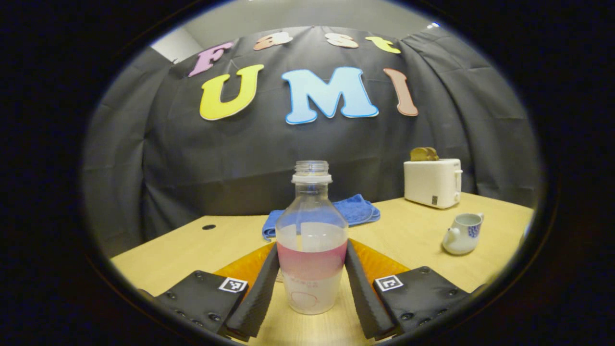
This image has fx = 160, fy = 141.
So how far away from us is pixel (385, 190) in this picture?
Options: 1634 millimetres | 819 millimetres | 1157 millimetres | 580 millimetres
580 millimetres
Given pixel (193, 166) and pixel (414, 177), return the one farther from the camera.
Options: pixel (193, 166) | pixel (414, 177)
pixel (193, 166)
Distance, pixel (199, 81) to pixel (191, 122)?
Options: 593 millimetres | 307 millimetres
307 millimetres
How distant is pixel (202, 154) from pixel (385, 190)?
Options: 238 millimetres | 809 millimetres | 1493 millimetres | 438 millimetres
809 millimetres
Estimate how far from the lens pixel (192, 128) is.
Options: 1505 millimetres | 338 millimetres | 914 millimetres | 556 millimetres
556 millimetres
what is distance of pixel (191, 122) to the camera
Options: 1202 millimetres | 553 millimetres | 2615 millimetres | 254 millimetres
553 millimetres
